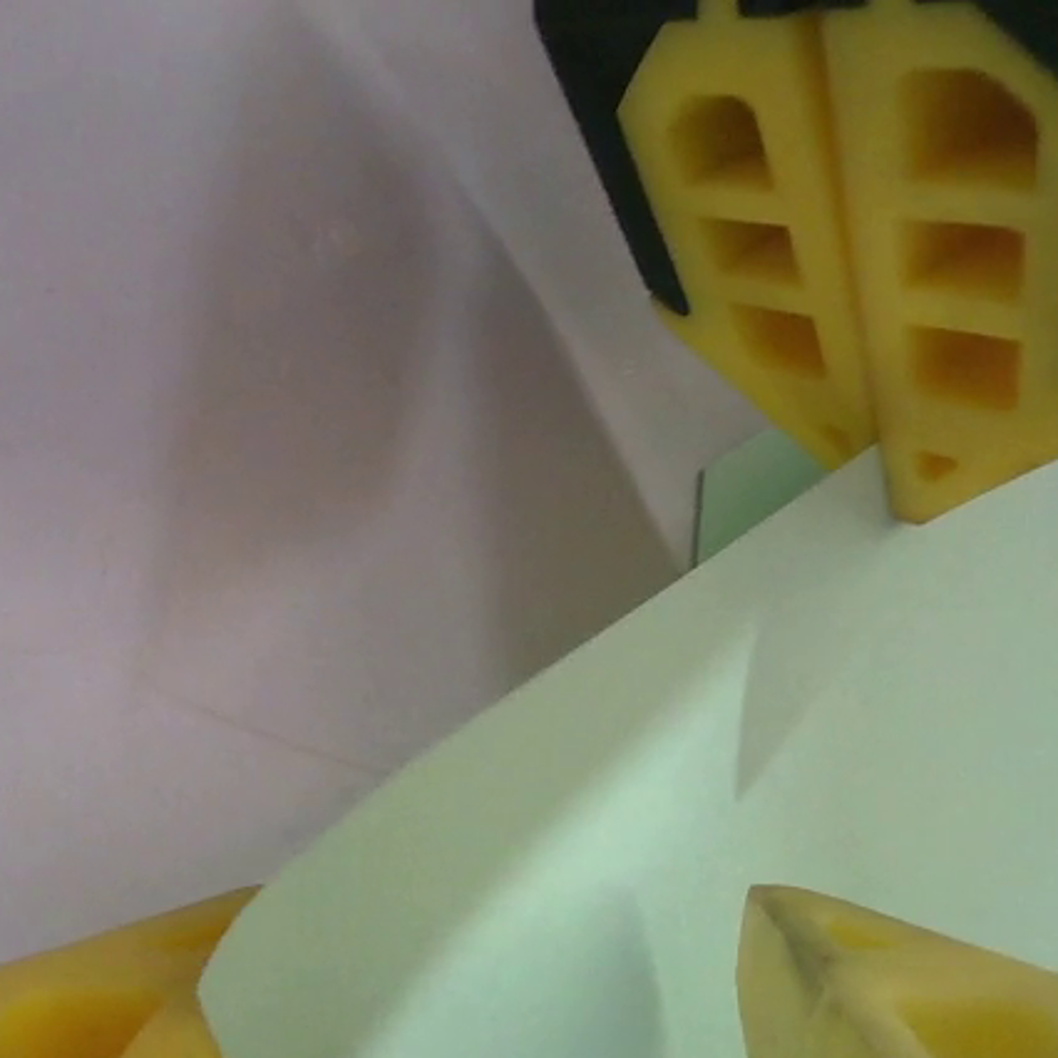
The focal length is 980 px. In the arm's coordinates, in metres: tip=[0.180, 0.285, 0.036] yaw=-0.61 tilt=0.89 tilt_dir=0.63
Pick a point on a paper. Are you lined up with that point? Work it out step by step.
Paper: at (1051, 726)
Where the gripper would land if lowered vertically: (449, 939)
Offset right in the picture ≈ 0.089 m
Offset up in the picture ≈ 0.030 m
Picture right, in the arm's axes = (cos(yaw), sin(yaw)) = (cos(-0.61), sin(-0.61)) = (0.820, -0.573)
Picture up, in the arm's axes = (-sin(yaw), cos(yaw)) = (0.573, 0.820)
Move = offset right × picture right + offset up × picture up = 0.089 × (0.820, -0.573) + 0.030 × (0.573, 0.820) = (0.090, -0.026) m
Goal = tip + move = (0.180, 0.285) + (0.090, -0.026) = (0.270, 0.259) m
Distance to move = √(0.090² + (-0.026)²) = 0.094 m
Lined up (within 0.02 m)? 0.094 ≥ 0.02, so no
